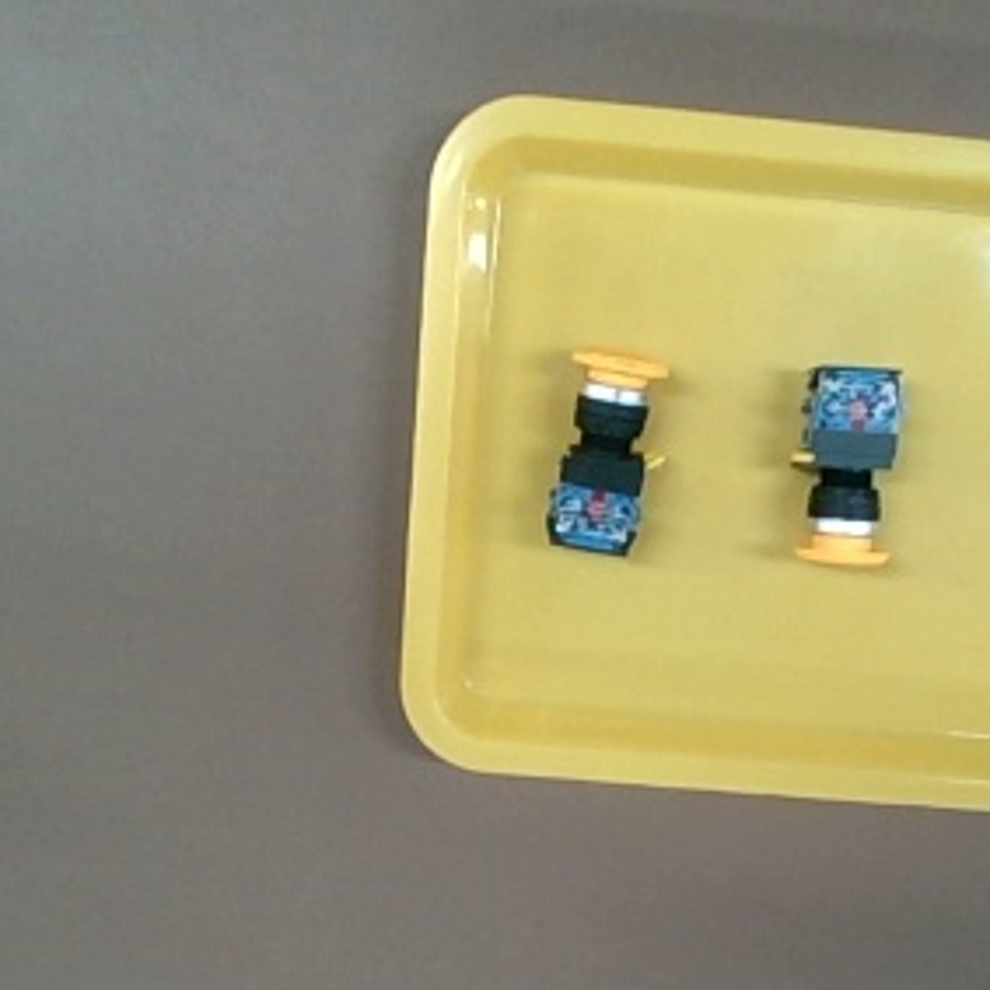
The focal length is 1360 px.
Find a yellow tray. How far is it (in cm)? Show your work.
Pixel: (474, 526)
Endpoints: (809, 796), (865, 130)
Size in pixels = sqrt((865 - 809)**2 + (796 - 130)**2) = 668 px
True size ~ 26.6 cm
Depth = focal length * true size / size in pixels = 1360 * 26.6 / 668 = 54.2 cm
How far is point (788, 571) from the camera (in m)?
0.57
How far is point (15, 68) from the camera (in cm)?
52.4
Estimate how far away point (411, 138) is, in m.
0.53
